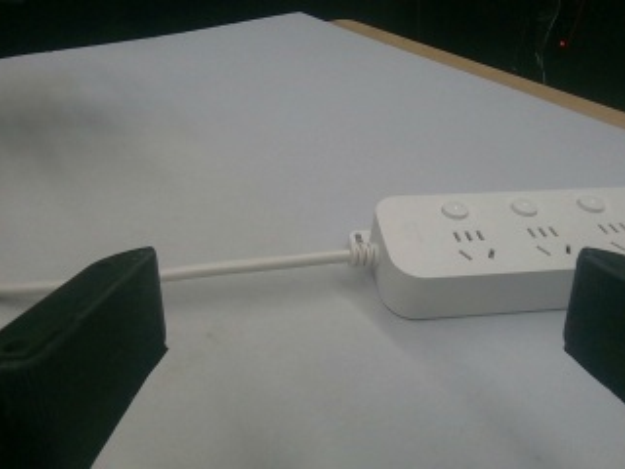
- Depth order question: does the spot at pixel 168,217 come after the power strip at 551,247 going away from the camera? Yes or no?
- yes
